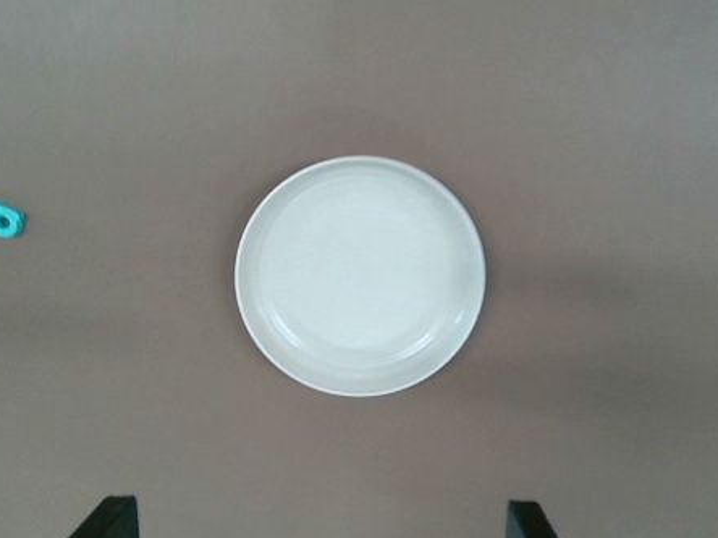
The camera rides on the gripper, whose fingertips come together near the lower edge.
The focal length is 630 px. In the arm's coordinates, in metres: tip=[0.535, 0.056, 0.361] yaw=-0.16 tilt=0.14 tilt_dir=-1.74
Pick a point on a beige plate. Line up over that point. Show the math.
Beige plate: at (358, 275)
Spot straight below the gripper: (352, 251)
Gap right in the image: about 0.004 m
Gap up in the image: about -0.021 m
Image right, in the arm's axes = (cos(yaw), sin(yaw)) = (cos(-0.16), sin(-0.16)) = (0.987, -0.159)
Image up, in the arm's axes = (-sin(yaw), cos(yaw)) = (0.159, 0.987)
Move = gap right * image right + gap up * image up = 0.004 * (0.987, -0.159) + (-0.021) * (0.159, 0.987) = (0.001, -0.021) m
Target = tip + move = (0.535, 0.056) + (0.001, -0.021) = (0.536, 0.035) m
Length of the move = sqrt(0.001^2 + (-0.021)^2) = 0.021 m
Lined up before the move (within 0.02 m)? 0.021 >= 0.02, so no
